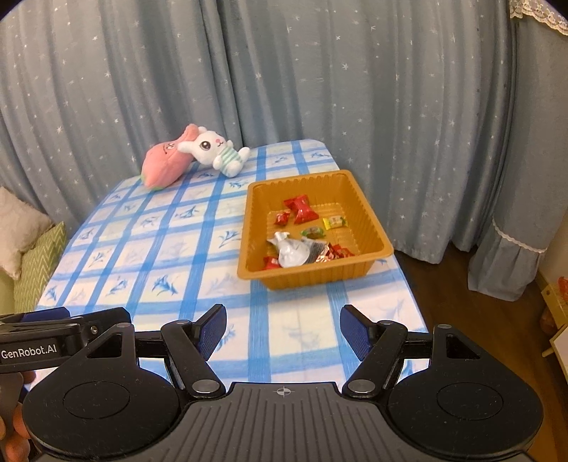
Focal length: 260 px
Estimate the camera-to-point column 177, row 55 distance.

25.7 inches.

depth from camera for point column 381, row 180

43.1 inches.

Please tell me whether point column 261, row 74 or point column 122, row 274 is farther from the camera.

Point column 261, row 74.

